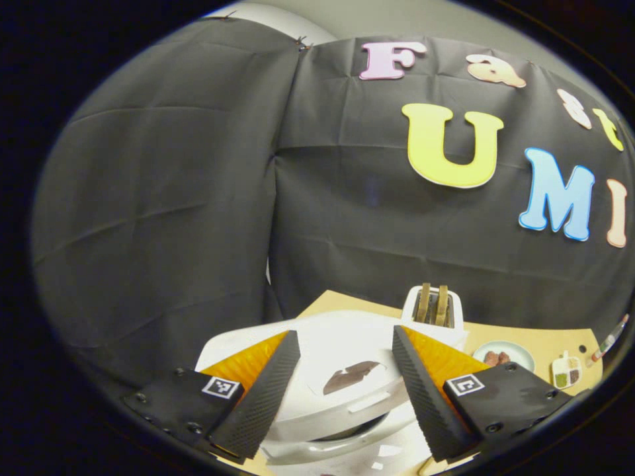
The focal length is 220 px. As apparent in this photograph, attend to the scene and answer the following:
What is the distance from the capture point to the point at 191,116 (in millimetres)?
499

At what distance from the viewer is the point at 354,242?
73.5cm

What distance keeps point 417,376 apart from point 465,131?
736mm

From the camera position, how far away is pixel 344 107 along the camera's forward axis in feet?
2.095

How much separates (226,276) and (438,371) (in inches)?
33.34

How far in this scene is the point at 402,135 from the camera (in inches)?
22.49

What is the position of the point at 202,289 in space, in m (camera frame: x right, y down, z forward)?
(-0.454, 0.224, 0.718)

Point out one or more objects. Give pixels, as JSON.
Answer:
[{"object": "white rice cooker", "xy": [341, 390]}]

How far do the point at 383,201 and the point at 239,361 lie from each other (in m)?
0.653

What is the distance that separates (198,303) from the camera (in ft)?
2.321

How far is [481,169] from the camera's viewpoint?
470mm

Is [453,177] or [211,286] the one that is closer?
[453,177]

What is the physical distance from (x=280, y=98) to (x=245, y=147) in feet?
1.033

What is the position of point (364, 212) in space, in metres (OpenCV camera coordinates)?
(0.158, -0.098, 0.692)

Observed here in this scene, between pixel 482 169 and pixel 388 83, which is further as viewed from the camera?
pixel 388 83

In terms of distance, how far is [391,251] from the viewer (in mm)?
681

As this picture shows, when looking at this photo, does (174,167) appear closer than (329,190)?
Yes

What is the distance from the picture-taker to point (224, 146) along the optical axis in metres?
0.647
